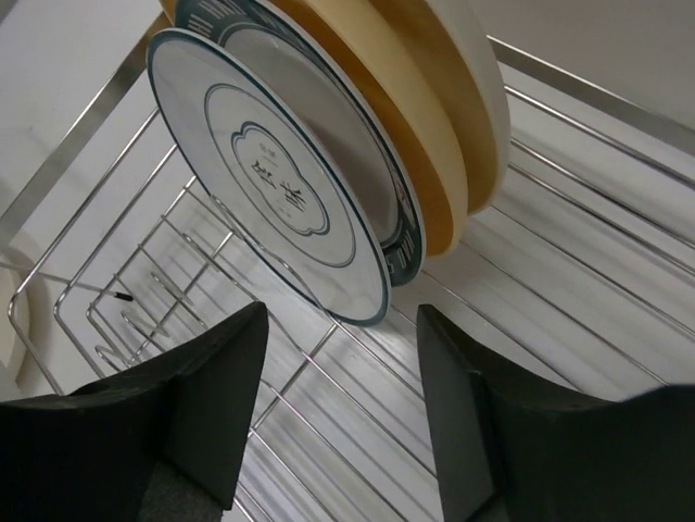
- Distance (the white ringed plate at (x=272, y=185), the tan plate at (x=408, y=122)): 0.107 meters.
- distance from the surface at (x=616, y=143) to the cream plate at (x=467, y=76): 0.190 meters.
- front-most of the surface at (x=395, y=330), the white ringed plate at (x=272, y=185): The white ringed plate at (x=272, y=185).
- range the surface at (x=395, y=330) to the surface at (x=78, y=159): 0.356 meters.
